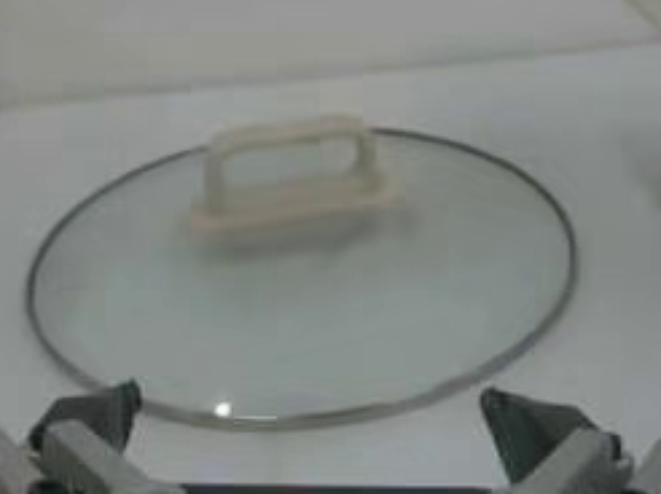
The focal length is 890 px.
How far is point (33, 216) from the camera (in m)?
0.523
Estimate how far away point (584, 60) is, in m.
0.645
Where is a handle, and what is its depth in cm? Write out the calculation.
Pixel: (237, 208)
Edges: (205, 184), (378, 159)
Size in the image = sqrt((378 - 205)**2 + (184 - 159)**2) = 175 px
Real size ~ 8.8 cm
Distance from the camera = focal length * real size / size in the image = 890 * 8.8 / 175 = 44.8 cm
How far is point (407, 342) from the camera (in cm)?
38.4
